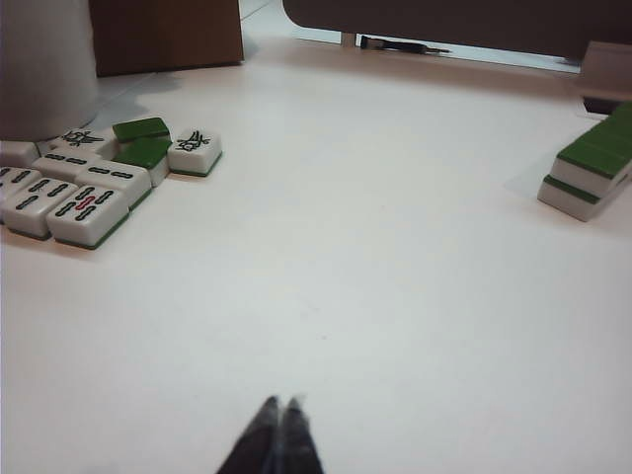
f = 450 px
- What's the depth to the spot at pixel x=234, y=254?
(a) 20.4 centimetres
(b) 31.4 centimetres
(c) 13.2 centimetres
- b
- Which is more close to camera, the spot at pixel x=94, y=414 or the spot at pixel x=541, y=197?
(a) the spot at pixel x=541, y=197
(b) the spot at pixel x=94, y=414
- b
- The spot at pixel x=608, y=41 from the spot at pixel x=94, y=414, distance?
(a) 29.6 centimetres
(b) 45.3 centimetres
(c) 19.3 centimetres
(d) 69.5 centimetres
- d
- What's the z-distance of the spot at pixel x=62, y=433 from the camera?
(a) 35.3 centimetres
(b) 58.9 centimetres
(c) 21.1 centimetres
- c
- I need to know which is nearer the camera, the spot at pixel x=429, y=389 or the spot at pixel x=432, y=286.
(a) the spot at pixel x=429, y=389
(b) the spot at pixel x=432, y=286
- a
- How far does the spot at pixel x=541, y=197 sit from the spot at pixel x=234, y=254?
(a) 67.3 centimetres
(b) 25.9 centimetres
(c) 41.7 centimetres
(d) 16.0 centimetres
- b
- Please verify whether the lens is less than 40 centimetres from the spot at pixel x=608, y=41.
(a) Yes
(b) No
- b
